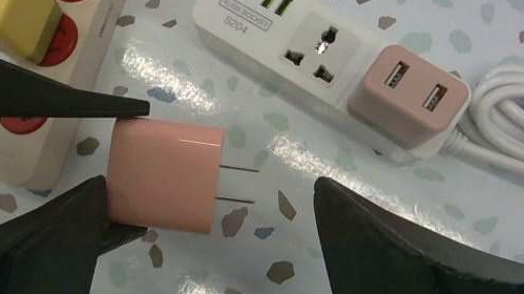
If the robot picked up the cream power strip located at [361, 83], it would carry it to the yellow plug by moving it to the left in the frame.
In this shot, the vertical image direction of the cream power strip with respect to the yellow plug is down.
